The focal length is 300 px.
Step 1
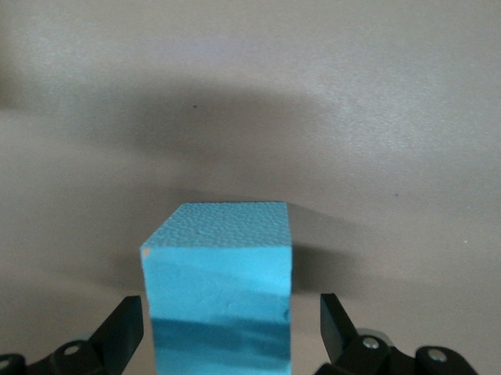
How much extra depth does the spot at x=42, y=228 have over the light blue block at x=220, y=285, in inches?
2.6 inches
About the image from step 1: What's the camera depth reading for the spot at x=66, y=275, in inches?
7.3 inches
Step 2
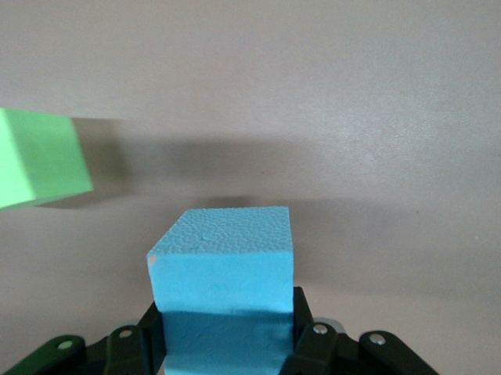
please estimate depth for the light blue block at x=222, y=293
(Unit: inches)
4.7 inches
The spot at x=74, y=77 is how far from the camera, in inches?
9.0 inches
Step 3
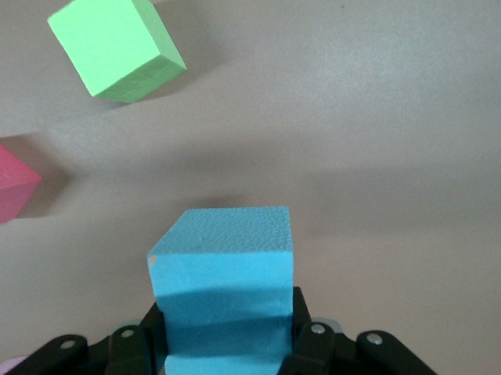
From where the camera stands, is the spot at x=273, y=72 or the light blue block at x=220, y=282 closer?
The light blue block at x=220, y=282
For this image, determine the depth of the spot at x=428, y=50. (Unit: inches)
9.5 inches
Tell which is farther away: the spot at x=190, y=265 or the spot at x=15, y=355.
The spot at x=15, y=355
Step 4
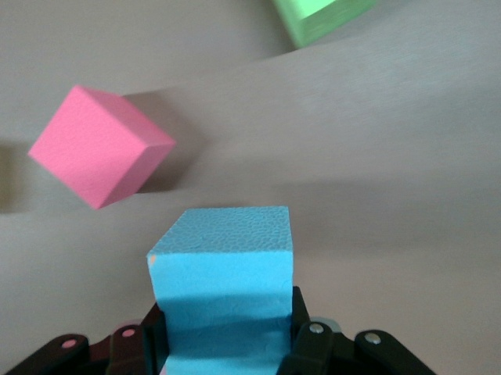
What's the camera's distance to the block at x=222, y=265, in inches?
4.6 inches
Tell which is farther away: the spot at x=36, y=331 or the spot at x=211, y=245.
The spot at x=36, y=331
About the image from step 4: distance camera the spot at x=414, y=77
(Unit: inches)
9.0 inches
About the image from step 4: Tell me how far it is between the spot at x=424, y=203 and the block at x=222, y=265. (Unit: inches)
7.8 inches
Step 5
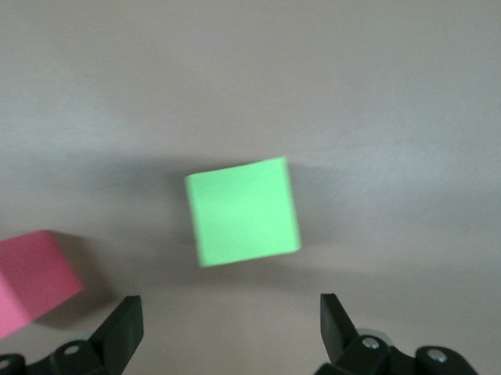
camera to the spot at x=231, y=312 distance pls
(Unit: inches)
9.8 inches
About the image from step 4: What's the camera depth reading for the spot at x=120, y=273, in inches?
11.0 inches
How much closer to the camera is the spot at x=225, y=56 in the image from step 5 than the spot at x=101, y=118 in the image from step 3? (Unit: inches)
1.6 inches
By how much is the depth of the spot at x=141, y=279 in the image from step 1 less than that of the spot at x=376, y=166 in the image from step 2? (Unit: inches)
1.2 inches
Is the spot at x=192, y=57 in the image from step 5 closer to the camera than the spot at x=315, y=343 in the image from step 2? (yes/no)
No
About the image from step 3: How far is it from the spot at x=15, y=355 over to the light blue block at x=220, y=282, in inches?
15.4 inches
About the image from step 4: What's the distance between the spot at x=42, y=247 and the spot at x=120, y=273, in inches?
3.0 inches
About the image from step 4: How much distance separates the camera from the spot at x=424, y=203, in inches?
9.6 inches
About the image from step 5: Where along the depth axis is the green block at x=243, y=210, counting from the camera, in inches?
7.3 inches
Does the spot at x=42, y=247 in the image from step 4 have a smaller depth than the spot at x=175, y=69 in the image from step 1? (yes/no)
No
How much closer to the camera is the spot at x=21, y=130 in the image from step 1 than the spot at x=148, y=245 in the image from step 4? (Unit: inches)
4.1 inches
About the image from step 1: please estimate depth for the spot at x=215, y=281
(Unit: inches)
4.5 inches
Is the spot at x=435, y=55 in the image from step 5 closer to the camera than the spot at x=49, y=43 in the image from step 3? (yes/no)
Yes
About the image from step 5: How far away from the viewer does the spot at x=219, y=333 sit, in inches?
9.9 inches
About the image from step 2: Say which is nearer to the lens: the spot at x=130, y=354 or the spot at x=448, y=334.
The spot at x=130, y=354
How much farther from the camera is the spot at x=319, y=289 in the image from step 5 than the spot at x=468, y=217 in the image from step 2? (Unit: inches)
1.3 inches
